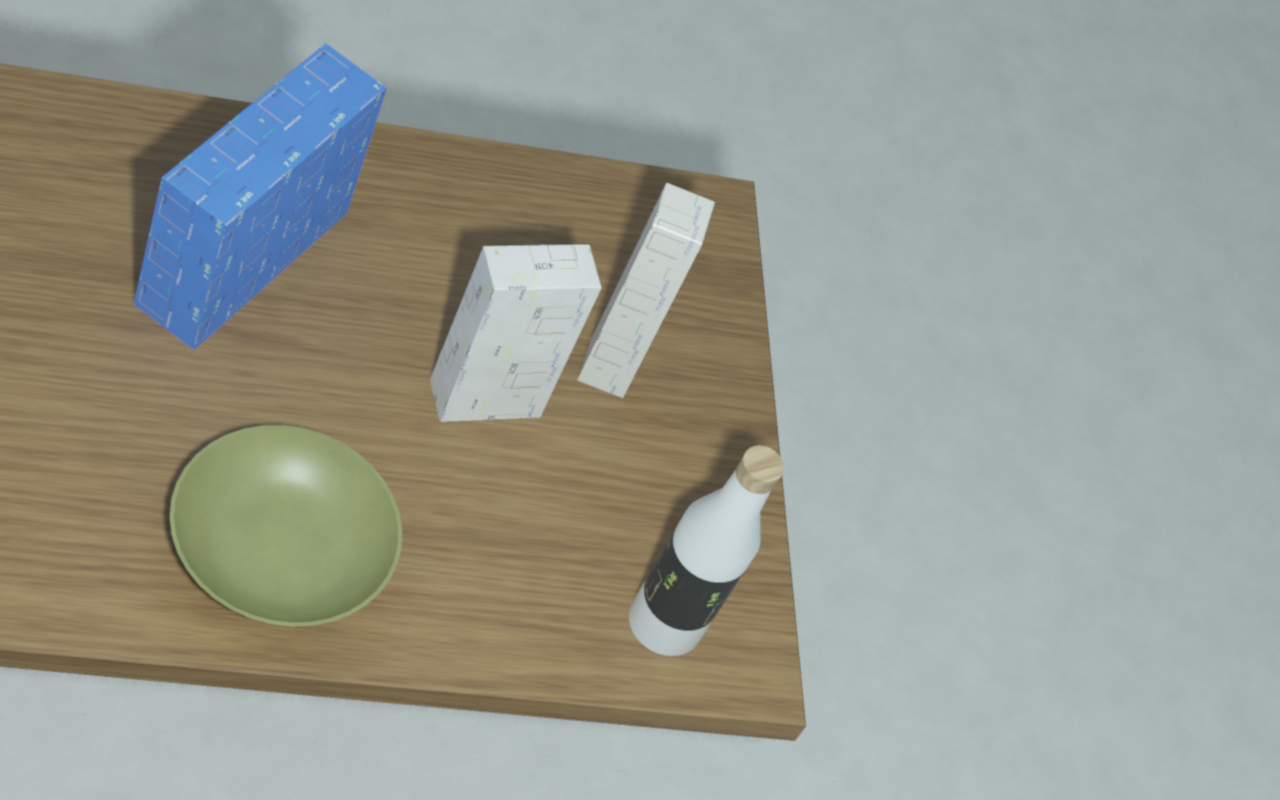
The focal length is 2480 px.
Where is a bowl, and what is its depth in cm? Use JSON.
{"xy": [286, 525], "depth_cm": 186.4}
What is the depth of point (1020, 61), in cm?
351.0
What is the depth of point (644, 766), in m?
2.697
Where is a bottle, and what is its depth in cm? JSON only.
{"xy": [705, 558], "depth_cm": 179.4}
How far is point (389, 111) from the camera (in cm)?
311.3
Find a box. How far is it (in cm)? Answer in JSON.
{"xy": [257, 195], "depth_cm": 182.9}
